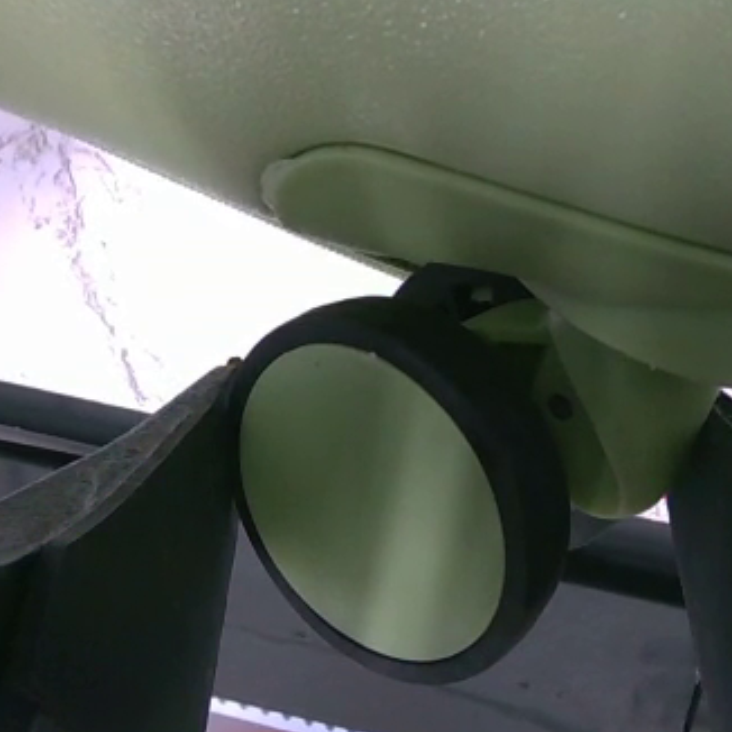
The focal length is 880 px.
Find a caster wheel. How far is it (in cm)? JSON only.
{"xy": [405, 508], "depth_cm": 11.2}
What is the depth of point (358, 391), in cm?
11.1
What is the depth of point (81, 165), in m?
0.335
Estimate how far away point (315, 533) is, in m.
0.122
